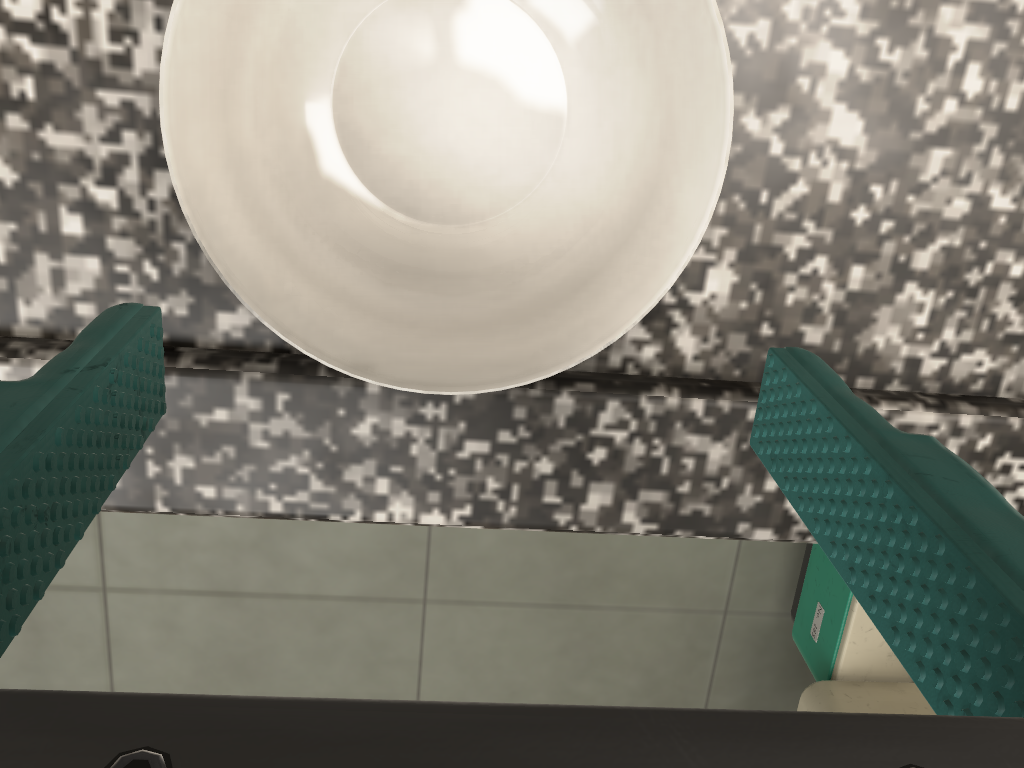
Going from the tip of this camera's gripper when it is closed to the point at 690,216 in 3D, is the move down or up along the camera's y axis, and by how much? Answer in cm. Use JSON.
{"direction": "up", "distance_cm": 3.7}

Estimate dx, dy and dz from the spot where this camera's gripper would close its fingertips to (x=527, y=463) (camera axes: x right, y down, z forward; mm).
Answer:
(14, 24, 69)

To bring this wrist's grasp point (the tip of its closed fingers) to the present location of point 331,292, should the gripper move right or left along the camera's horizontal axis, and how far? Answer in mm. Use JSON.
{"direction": "left", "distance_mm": 36}

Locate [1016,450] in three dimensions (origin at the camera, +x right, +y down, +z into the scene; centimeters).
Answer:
(15.1, 2.0, 28.6)

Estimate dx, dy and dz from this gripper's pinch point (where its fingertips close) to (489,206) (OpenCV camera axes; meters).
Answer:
(0.003, -0.045, 0.043)

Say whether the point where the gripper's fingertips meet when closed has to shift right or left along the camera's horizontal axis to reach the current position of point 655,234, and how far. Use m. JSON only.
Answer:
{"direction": "right", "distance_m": 0.043}

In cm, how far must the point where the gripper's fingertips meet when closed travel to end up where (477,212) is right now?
6.2

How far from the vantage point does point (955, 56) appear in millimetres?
252

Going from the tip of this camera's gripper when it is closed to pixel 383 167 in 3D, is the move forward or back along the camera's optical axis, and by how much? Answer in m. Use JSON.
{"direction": "forward", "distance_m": 0.037}

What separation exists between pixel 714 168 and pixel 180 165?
4.50 inches

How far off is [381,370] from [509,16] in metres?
0.092

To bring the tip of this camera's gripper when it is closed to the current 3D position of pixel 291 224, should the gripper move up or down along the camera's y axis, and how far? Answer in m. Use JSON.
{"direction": "up", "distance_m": 0.038}

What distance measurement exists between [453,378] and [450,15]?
89mm

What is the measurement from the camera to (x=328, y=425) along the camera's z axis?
0.268 m

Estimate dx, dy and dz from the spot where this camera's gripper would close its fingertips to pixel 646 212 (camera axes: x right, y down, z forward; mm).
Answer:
(42, -41, 25)

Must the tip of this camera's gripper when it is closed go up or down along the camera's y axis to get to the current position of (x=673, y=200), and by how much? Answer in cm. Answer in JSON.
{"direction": "up", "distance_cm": 4.2}

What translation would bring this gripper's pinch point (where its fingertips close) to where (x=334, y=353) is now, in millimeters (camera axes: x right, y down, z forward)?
(-32, -6, 13)

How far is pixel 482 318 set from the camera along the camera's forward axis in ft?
0.805

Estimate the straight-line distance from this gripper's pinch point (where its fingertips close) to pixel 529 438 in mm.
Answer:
69

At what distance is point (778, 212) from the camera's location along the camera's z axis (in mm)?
264
